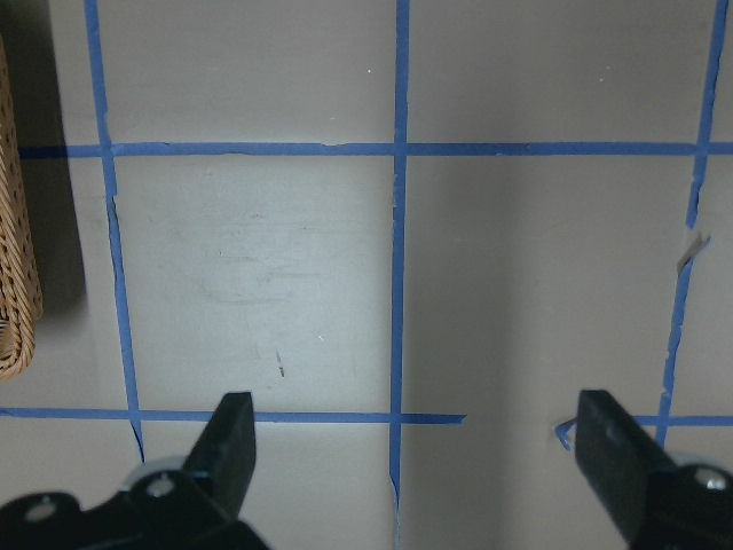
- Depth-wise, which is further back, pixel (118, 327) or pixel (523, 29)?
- Pixel (118, 327)
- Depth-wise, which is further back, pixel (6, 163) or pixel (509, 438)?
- Pixel (509, 438)
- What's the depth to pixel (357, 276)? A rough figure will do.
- Roughly 456 millimeters
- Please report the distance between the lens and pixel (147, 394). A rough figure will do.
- Roughly 486 millimeters
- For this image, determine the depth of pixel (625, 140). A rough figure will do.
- Roughly 424 millimeters
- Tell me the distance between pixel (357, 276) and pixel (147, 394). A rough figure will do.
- Roughly 222 millimeters
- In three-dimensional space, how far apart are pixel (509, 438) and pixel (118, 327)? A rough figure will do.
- Roughly 363 millimeters
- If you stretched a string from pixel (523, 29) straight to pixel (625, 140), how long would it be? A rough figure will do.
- Roughly 118 millimeters
